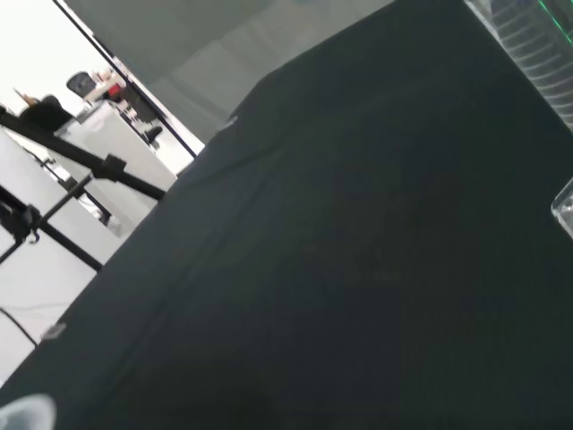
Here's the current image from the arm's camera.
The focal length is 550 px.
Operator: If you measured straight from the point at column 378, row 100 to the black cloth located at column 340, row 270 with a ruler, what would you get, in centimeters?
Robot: 24.9 cm
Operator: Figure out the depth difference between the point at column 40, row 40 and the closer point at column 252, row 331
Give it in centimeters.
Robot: 456.3 cm
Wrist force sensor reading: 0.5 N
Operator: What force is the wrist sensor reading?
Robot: 0.5 N
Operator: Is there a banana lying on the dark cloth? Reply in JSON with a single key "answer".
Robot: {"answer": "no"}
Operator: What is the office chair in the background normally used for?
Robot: It is normally used for sitting on, usually at a desk.
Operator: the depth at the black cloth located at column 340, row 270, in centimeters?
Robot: 36.5 cm
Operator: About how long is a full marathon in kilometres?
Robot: About 42 kilometres.
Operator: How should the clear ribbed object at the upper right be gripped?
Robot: Gently, without squeezing hard.
